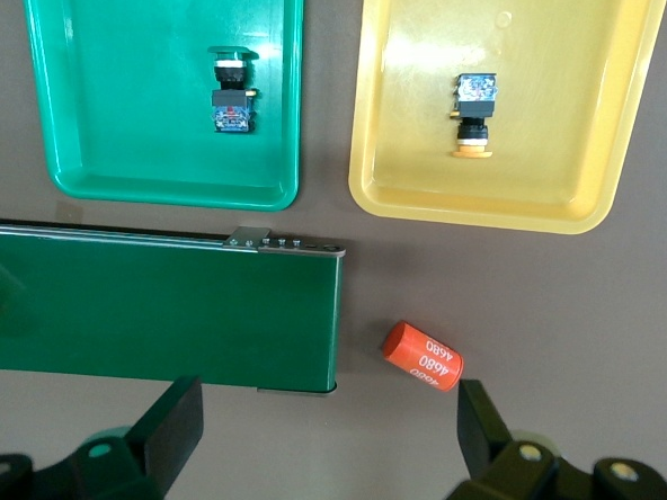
The yellow tray at (565, 29): how do the jaws need to move on all three axes to get there in cm? Reply in plain English.
20.5 centimeters right, 22.2 centimeters up and 27.3 centimeters forward.
After a 70 centimeters push forward along its pointing axis, is the end effector still shy of the green tray at (124, 32)? True or false?
False.
How much should the claw move across and up or down to aim at the green tray at (124, 32) in cm? Reply in plain English.
Shift 21.9 centimeters left and 22.2 centimeters up.
